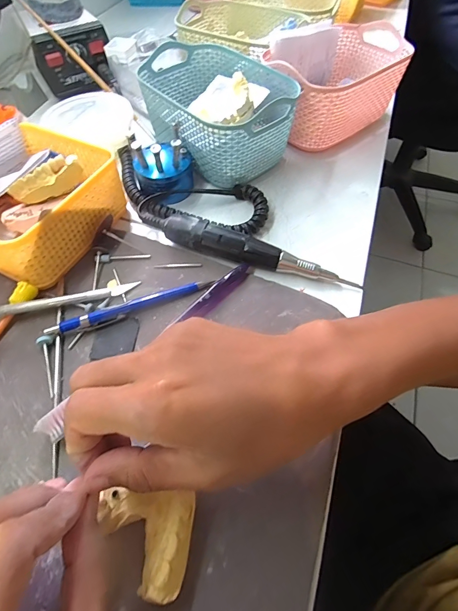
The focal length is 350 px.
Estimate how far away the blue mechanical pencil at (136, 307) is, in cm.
28.6
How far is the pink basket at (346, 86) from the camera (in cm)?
42.5
